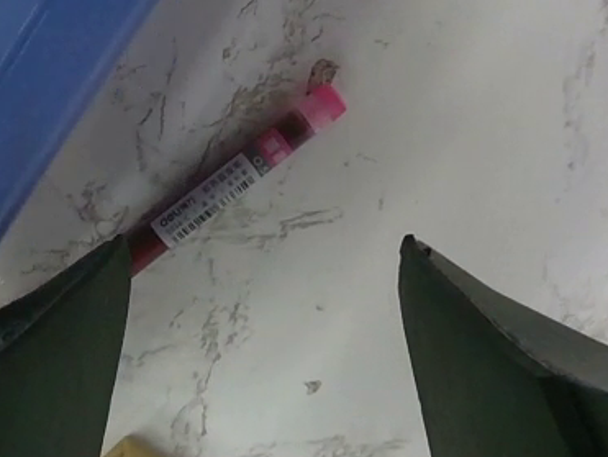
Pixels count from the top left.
Can you tell how far the surface at 276,271 is from the camera? Report lengths in centimetres. Answer in a sentence. Its depth is about 18.7 centimetres.
Can you tell if the surface at 492,408 is closer to the camera than the surface at 559,449? Write 1 for yes and 0 for no. 0
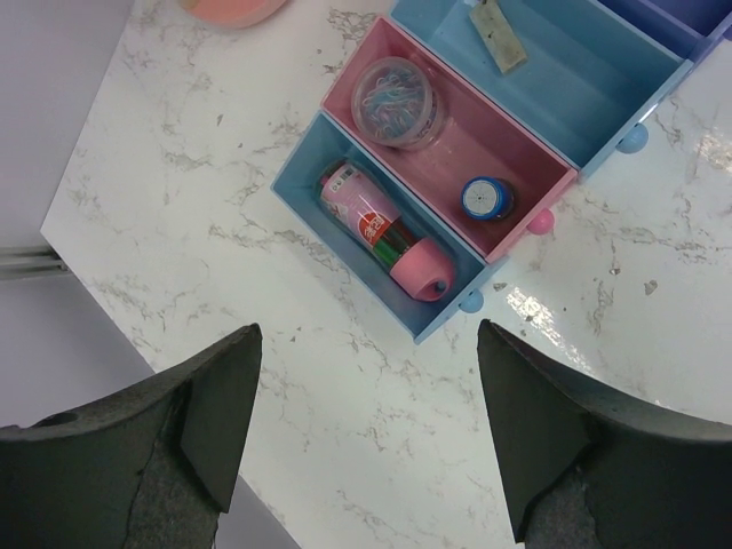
Can you tell how far the surface at 625,32 is from the camera? Report lengths in centimetres. Answer in a sentence. Its depth is about 24.7 centimetres.
Can you tell if the surface at 565,102 is closer to the camera than the surface at 120,73? Write 1 for yes and 0 for no. 1
